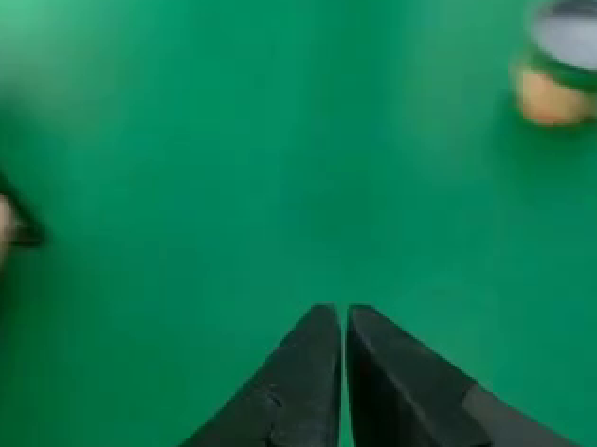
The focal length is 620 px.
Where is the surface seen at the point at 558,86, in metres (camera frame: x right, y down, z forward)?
(0.148, -0.078, 0.352)

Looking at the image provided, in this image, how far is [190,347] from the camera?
12.55 inches

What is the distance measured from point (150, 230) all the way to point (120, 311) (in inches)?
2.08

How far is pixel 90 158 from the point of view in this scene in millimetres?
391

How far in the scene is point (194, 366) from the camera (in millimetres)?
314

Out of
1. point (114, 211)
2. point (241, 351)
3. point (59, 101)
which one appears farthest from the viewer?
point (59, 101)

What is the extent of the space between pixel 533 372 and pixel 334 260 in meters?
0.116

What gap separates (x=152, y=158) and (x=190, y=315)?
0.374 ft

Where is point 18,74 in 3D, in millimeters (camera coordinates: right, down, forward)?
(-203, -107, 437)

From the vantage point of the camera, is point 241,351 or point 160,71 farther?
point 160,71

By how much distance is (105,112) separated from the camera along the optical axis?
1.353 feet

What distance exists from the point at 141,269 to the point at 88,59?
18.5 centimetres

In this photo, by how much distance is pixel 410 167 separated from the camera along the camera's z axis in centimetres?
37.4

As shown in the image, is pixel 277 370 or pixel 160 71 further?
pixel 160 71

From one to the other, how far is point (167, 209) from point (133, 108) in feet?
0.294

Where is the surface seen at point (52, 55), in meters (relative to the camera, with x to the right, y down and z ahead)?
(-0.182, -0.124, 0.446)

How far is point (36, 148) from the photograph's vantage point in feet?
1.309

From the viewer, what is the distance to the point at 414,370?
78mm

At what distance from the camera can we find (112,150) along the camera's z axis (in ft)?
1.293

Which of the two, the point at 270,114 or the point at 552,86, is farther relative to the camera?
the point at 270,114

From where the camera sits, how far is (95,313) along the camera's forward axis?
33.2 cm

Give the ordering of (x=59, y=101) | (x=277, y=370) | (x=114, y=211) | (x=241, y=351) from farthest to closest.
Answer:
(x=59, y=101)
(x=114, y=211)
(x=241, y=351)
(x=277, y=370)

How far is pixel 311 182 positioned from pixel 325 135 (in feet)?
0.124
